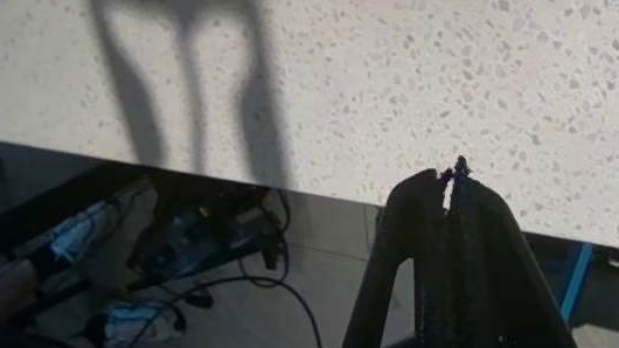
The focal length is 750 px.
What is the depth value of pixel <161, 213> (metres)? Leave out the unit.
1.547

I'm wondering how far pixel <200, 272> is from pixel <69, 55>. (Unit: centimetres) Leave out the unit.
117.2

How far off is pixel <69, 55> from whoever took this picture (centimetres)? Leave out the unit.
42.4

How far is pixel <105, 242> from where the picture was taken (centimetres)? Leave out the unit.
183.4

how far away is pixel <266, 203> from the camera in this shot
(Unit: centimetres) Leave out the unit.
146.8

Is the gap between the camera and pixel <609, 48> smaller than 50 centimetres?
yes

